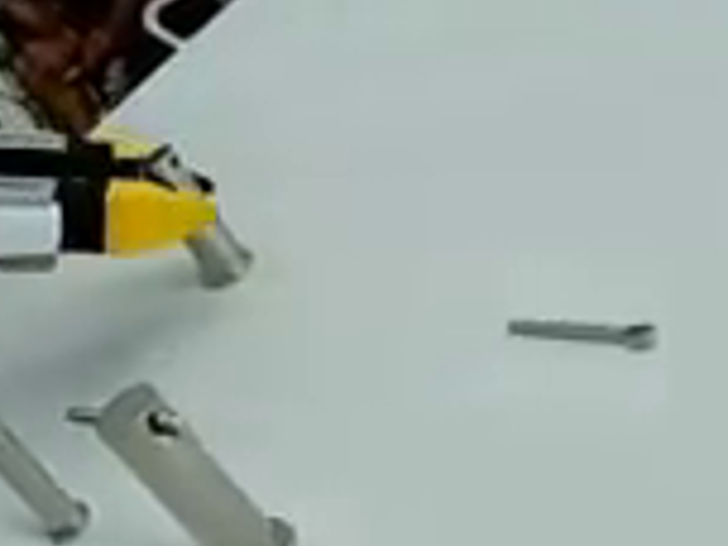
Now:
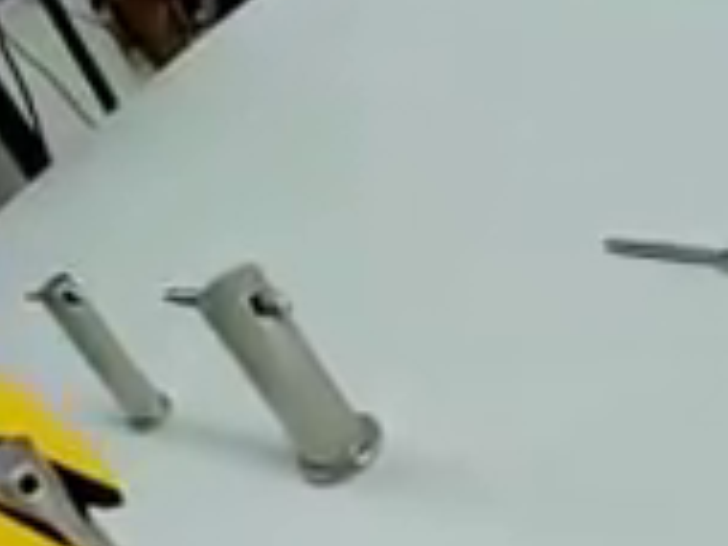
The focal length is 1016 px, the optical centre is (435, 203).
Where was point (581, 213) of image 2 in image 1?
[488, 293]
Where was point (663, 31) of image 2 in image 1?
[562, 88]
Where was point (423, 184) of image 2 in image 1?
[328, 265]
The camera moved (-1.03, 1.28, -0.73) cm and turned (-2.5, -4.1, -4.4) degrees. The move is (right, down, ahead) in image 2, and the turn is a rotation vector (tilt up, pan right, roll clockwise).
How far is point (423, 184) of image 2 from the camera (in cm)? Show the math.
Same point in image 1: (328, 265)
Lens distortion: small
With the camera's turn undone = (328, 265) rotated by (2.5, 4.1, 4.4) degrees = (398, 215)
Shift in y = 215 − 184 = 31 px
Pixels from centre = 215 − 203 = 12 px
Depth = (focal length × move down − pixels from centre × move ahead) / shift = (1016 × 1.28 − 12 × (-0.73)) / 31 = (1300.48 − (-8.76)) / 31 = 1309.24 / 31 = 42.2 cm
